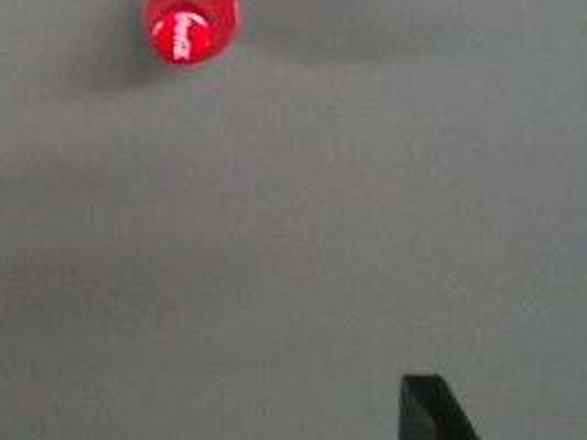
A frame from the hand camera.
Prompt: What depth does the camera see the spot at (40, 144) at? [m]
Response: 0.569 m.

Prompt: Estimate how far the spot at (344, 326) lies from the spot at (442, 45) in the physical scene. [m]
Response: 0.212 m.

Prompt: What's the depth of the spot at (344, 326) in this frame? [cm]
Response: 63.1 cm.

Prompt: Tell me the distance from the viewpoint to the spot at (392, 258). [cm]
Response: 61.6 cm.

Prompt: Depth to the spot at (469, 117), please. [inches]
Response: 23.0 in.

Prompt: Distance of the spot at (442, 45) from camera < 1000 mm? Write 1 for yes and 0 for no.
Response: 1

